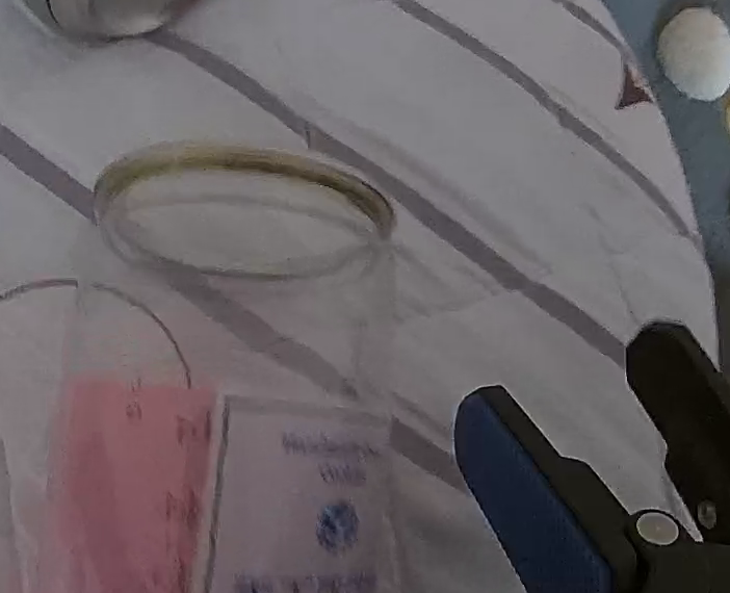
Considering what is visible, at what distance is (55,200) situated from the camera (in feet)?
0.519

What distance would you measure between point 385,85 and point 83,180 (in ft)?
0.329

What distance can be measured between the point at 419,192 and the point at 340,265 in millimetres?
36

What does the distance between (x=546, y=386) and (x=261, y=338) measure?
0.287 ft

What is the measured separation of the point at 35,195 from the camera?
157mm

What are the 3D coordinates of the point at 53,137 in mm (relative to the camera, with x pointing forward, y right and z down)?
(162, -88, -45)

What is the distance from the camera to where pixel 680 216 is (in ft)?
0.758

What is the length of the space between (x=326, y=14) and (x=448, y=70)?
4.6cm

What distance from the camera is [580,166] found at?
218 millimetres

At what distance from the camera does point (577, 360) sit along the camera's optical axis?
195mm

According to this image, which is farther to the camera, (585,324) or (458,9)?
(458,9)

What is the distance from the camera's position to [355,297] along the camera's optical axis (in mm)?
177

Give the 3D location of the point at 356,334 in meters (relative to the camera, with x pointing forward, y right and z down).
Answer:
(0.175, -0.002, 0.010)

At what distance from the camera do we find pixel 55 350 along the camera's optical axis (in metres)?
0.149

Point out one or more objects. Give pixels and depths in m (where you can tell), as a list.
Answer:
- striped grey quilt [408, 66]: 0.206 m
- clear plastic cup [230, 460]

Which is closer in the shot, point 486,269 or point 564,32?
point 486,269

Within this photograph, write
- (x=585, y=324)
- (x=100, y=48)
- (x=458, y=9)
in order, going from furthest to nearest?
(x=458, y=9)
(x=585, y=324)
(x=100, y=48)

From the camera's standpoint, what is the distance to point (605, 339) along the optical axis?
0.200 meters
